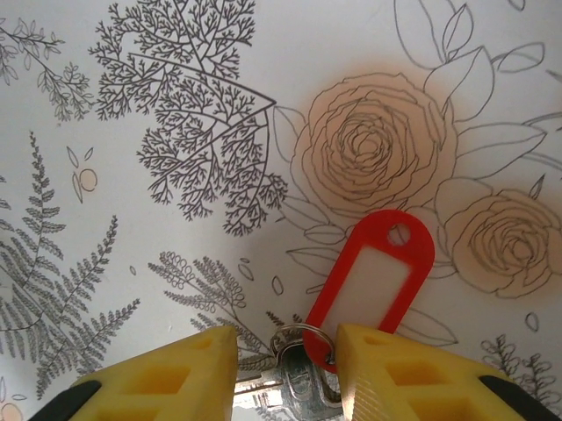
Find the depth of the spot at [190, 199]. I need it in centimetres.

Looks like 10.5 cm.

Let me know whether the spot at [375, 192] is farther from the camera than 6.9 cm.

yes

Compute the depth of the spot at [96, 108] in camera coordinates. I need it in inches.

The spot at [96, 108] sits about 4.3 in away.

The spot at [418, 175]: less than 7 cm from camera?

no

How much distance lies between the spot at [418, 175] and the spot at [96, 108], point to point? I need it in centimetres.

10.1 cm

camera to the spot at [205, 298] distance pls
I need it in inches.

Around 4.2 in.

